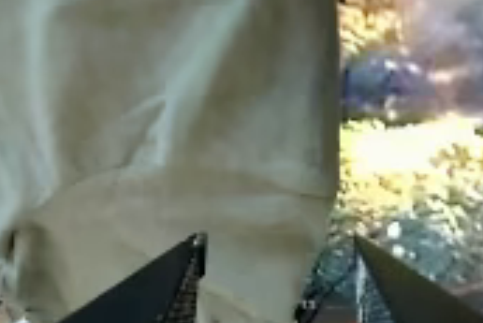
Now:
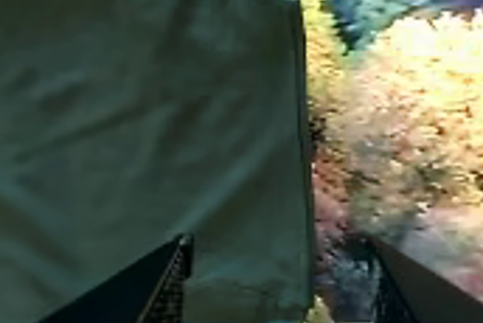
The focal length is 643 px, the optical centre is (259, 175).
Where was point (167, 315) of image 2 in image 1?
on the gripper
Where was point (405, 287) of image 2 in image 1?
on the gripper
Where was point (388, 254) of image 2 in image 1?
on the gripper
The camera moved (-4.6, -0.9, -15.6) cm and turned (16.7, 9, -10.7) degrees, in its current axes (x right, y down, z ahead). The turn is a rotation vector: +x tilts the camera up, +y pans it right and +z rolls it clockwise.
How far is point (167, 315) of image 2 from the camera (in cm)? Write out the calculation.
Same point in image 1: it moves with the camera, so can't triangulate
Depth ≈ 14.4 cm
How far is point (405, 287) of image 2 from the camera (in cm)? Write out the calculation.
Same point in image 1: it moves with the camera, so can't triangulate
Depth ≈ 13.1 cm
